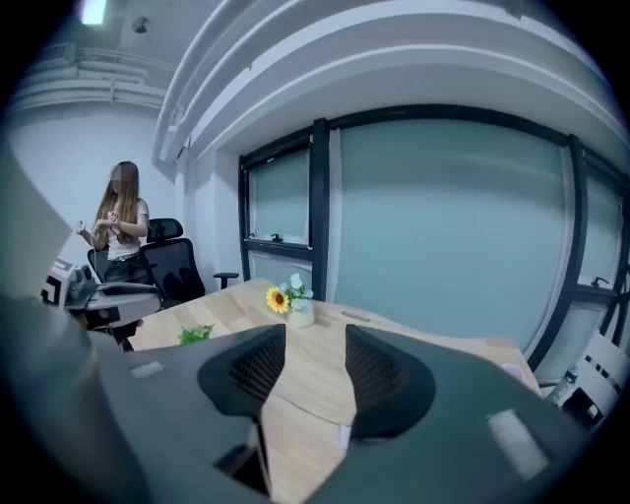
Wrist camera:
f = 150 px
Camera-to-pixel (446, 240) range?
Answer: ~626 millimeters.
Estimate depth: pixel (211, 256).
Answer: ~1376 millimeters.
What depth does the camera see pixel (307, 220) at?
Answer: ~1093 millimeters.
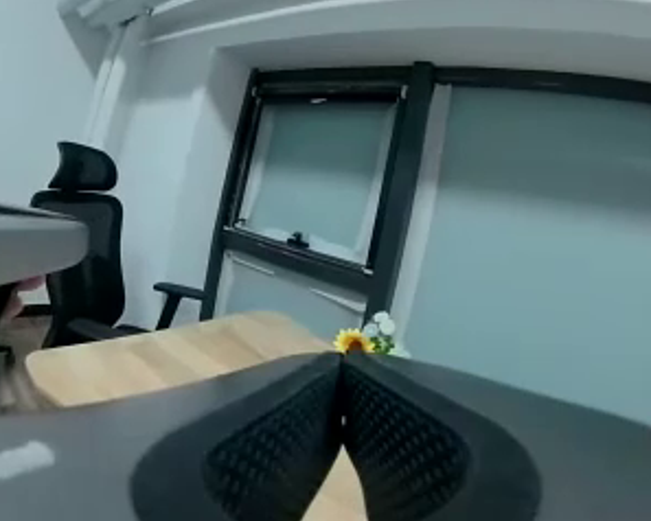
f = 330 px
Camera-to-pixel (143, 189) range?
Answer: ~1632 millimeters.
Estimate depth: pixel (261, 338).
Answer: ~996 millimeters.
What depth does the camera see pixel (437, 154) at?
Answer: ~1206 millimeters.
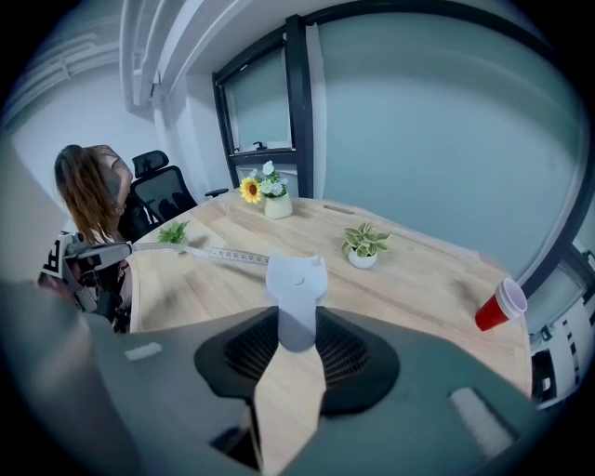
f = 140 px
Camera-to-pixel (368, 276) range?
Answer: ~277 millimeters.
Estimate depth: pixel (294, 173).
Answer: ~983 millimeters.
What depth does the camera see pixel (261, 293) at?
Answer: ~266 millimeters.
